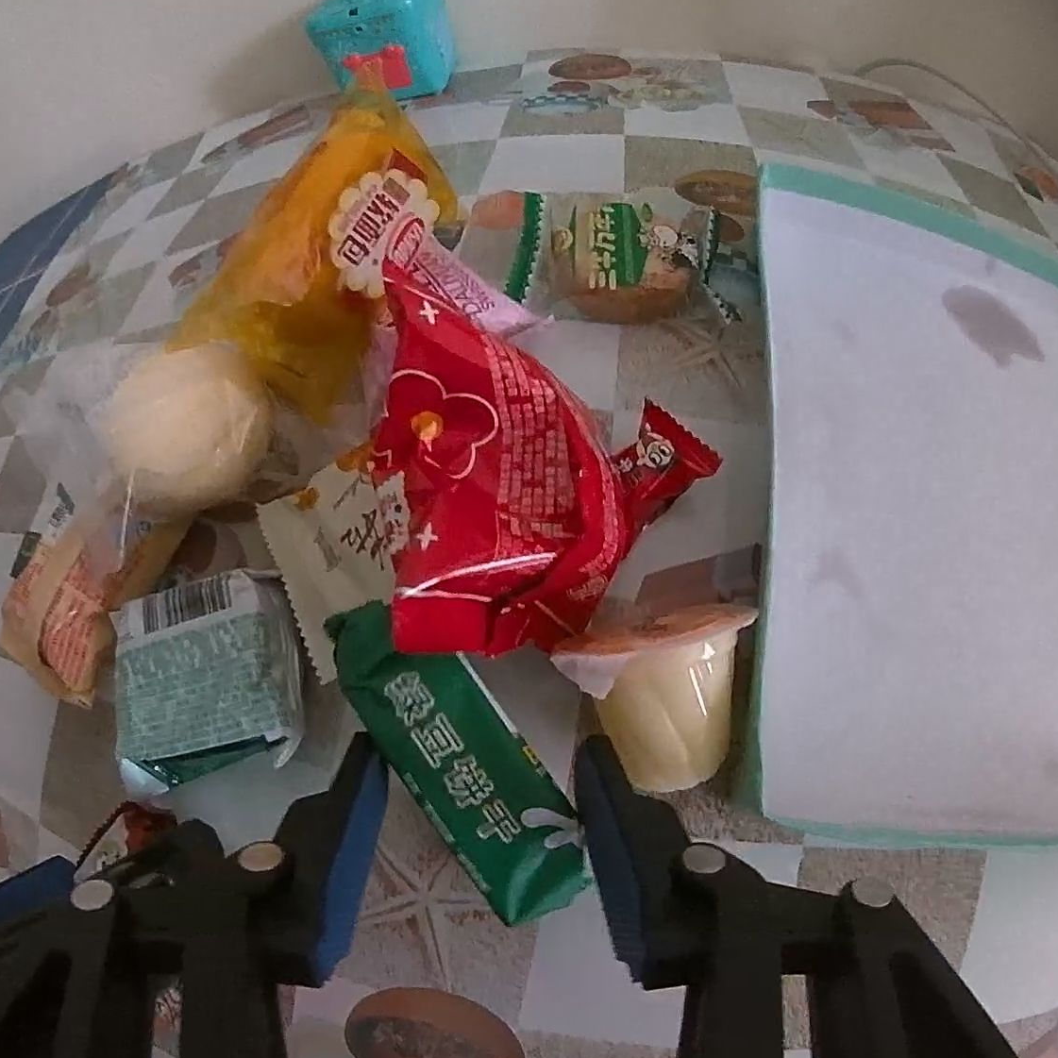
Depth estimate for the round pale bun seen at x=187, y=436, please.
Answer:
141 millimetres
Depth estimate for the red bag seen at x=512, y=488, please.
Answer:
109 millimetres
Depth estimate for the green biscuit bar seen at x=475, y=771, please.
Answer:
106 millimetres
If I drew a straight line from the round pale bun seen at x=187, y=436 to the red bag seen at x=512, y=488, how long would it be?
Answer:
95 millimetres
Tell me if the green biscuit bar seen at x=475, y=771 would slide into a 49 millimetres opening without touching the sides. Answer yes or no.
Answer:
yes
